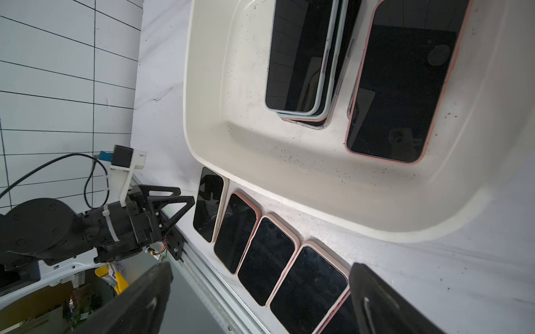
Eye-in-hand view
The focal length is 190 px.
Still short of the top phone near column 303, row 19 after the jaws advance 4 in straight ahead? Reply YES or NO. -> YES
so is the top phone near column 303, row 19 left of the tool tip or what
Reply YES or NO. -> NO
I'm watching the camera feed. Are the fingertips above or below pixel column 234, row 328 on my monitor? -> above
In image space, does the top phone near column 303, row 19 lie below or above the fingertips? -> above
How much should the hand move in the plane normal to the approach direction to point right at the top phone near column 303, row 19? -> right: 1.8 in, up: 5.2 in
